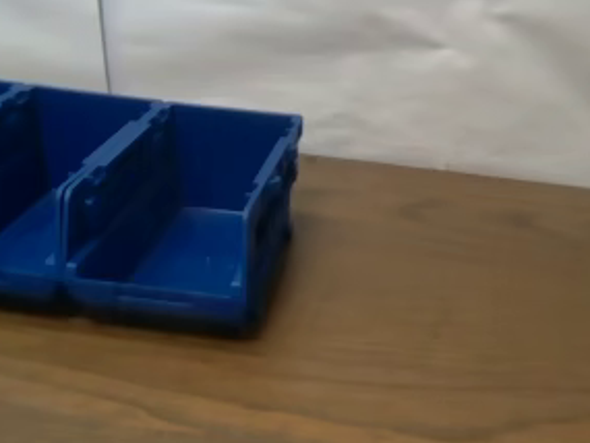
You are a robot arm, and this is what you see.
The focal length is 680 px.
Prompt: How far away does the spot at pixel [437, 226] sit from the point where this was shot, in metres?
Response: 0.519 metres.

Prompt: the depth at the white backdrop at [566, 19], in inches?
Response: 21.0 inches.

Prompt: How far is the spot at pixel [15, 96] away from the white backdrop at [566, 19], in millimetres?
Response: 415 millimetres.

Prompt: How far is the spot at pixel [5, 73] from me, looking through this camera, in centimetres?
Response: 65.5 centimetres.

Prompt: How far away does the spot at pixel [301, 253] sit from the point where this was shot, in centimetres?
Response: 47.9 centimetres.

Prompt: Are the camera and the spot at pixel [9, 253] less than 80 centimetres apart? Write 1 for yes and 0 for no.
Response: 1

